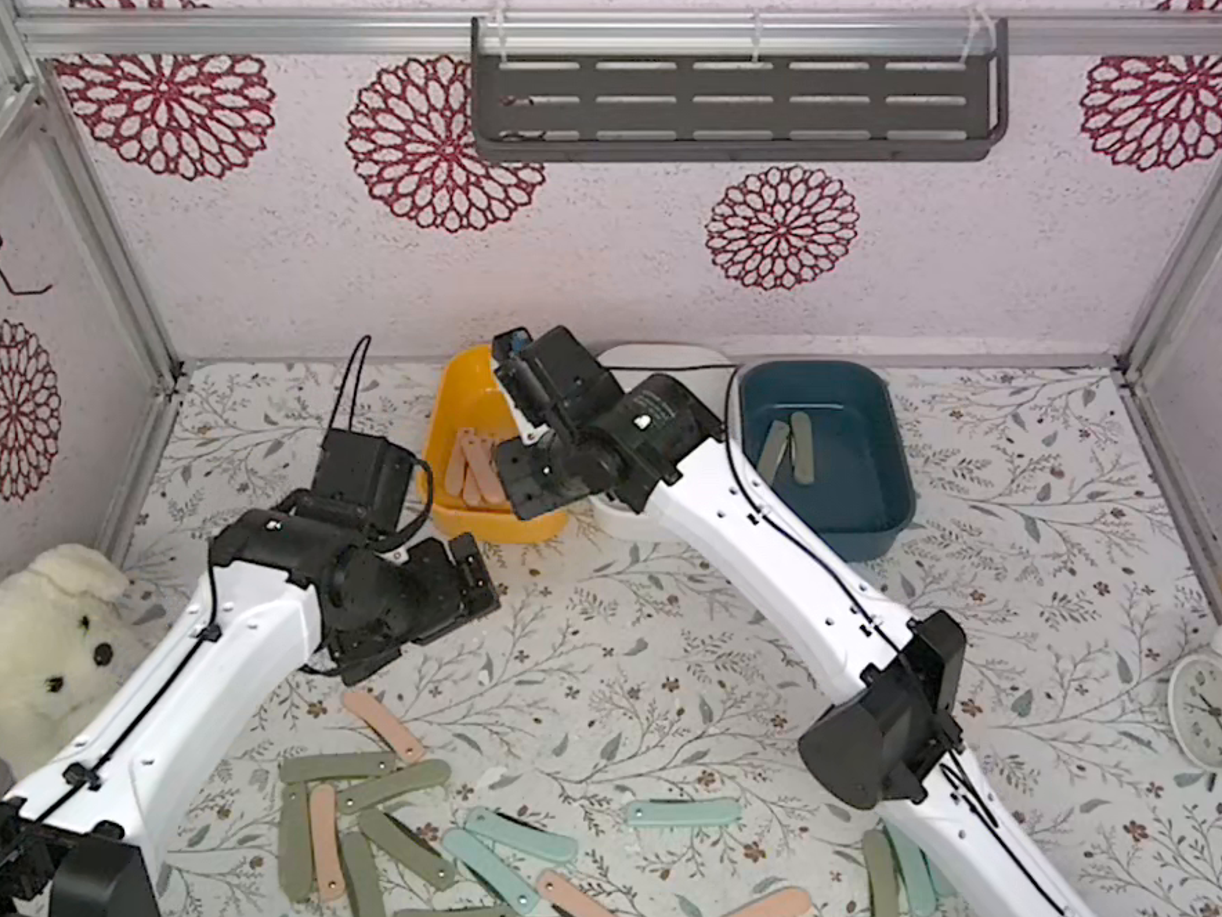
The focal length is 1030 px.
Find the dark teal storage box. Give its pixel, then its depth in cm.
(849, 408), 117.2 cm
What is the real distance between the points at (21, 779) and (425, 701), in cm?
34.9
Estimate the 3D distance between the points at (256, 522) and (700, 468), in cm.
27.4
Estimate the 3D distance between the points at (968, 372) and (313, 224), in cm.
77.8
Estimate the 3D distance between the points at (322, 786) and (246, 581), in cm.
40.4
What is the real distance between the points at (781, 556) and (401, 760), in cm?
45.4
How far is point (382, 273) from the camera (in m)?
1.18
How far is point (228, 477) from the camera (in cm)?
113.5
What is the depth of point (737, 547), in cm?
64.5
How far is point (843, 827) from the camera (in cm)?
88.6
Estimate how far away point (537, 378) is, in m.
0.72
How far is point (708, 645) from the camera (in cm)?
99.9
